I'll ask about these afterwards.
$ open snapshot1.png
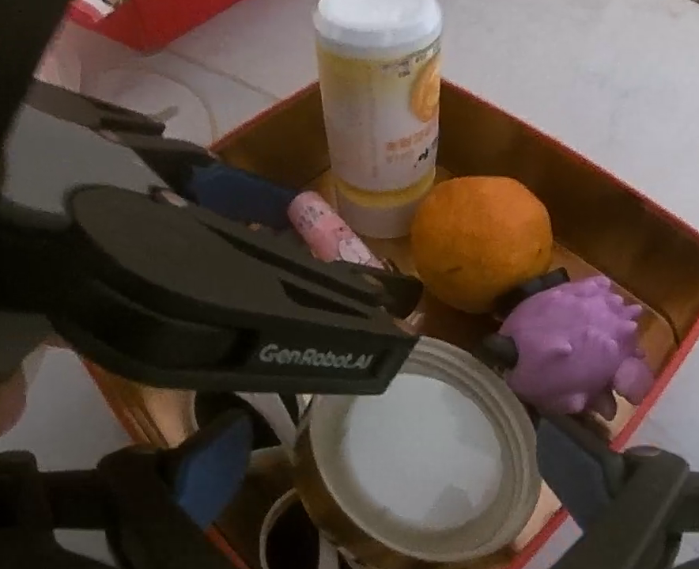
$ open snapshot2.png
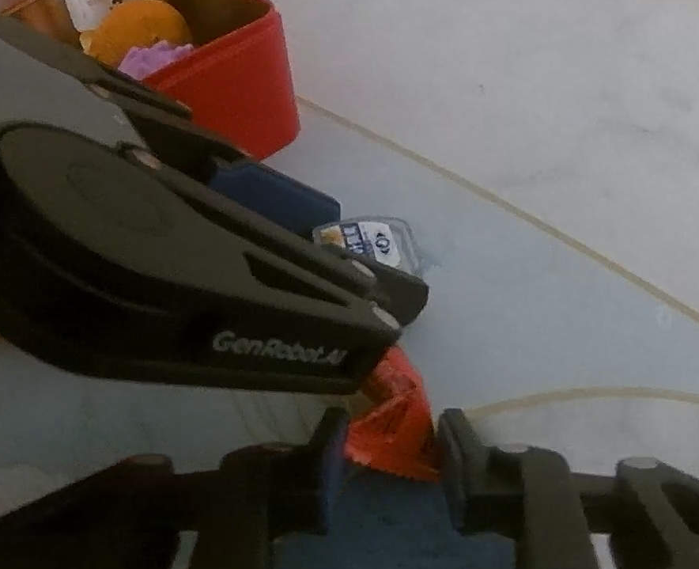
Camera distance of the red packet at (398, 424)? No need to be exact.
14cm
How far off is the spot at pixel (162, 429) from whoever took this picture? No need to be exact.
18cm
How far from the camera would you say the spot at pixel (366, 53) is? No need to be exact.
31cm
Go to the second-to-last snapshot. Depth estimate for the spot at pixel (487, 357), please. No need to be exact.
19cm
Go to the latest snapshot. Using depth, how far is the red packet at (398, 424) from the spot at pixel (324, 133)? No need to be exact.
17cm
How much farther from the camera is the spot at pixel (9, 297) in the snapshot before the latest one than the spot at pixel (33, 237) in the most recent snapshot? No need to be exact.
2cm
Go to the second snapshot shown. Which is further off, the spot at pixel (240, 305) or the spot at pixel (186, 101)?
the spot at pixel (186, 101)
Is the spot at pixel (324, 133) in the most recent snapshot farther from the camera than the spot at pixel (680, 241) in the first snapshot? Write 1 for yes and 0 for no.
1
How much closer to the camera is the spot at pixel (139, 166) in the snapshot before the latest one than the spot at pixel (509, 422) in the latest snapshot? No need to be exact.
3cm
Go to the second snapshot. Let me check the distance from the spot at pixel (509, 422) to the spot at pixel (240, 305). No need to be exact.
11cm
